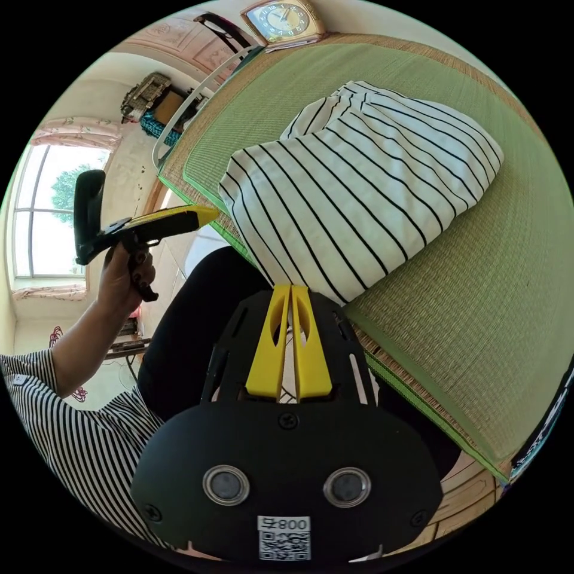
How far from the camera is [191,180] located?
34.3 centimetres

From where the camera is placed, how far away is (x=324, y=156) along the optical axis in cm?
16.3

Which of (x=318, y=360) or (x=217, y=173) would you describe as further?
(x=217, y=173)

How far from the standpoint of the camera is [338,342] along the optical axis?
7.8cm

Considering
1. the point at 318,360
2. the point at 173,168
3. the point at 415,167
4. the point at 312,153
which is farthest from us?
the point at 173,168

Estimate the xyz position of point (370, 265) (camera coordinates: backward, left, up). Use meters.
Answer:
(-0.140, -0.075, 0.024)

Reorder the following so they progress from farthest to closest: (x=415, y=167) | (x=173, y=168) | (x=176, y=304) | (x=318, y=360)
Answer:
(x=173, y=168), (x=176, y=304), (x=415, y=167), (x=318, y=360)

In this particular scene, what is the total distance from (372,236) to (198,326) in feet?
0.825

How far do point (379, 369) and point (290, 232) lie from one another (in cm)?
17.8

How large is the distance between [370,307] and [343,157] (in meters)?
0.177

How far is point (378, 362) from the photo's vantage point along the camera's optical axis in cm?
15.3

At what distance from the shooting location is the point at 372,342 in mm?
156

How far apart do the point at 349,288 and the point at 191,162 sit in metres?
0.560

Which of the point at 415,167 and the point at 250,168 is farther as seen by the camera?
the point at 250,168

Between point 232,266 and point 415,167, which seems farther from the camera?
point 232,266

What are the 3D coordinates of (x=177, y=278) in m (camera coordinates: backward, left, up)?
(-1.548, 1.183, 0.148)

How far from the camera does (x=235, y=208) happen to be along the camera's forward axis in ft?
0.703

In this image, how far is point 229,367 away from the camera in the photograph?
6.5 centimetres

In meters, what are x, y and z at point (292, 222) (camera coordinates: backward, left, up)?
(-0.176, -0.005, 0.077)

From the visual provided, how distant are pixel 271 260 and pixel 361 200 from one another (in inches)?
4.67

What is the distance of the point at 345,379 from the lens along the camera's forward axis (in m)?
0.062

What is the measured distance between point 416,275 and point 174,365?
34.4cm

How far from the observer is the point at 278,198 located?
0.605 feet
